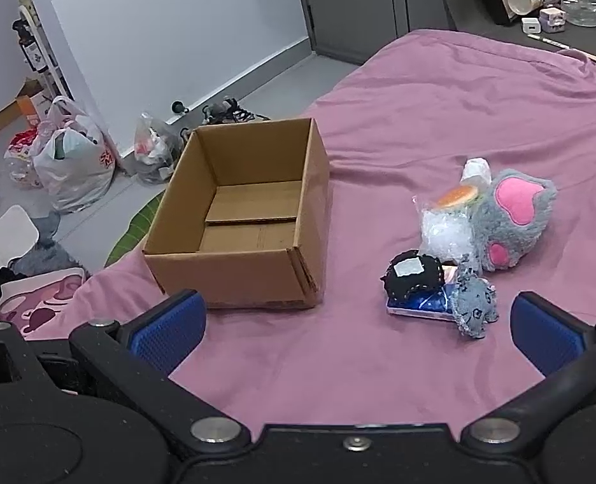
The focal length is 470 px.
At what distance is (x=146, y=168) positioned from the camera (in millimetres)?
1473

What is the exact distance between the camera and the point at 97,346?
3.30 inches

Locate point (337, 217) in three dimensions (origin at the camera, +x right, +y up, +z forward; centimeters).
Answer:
(4.6, 2.9, 56.2)

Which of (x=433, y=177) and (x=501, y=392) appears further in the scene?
(x=433, y=177)

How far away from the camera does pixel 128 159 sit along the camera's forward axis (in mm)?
1529

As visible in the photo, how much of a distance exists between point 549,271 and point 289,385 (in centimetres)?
27.0

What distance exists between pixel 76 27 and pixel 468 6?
1.117 metres

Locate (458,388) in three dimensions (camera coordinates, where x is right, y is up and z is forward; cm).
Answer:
(13.0, -12.7, 37.2)

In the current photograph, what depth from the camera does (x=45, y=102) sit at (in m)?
1.695

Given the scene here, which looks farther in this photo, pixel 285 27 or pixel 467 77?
pixel 285 27

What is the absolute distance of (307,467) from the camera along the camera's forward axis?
0.179ft

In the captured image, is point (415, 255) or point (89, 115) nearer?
point (415, 255)

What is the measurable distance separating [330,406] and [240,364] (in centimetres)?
10.3

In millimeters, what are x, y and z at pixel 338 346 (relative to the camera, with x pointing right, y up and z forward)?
(37, -100, 445)

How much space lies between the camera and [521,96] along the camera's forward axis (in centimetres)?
60.9

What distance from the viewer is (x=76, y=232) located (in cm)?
144.6

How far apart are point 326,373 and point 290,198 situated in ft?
0.794

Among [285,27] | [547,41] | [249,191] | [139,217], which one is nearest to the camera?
[249,191]

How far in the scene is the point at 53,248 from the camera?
138.6 cm

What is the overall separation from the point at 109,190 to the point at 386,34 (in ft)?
3.718

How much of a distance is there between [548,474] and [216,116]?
1.511 meters

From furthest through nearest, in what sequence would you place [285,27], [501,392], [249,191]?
[285,27], [249,191], [501,392]

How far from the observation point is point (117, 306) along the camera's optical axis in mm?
531
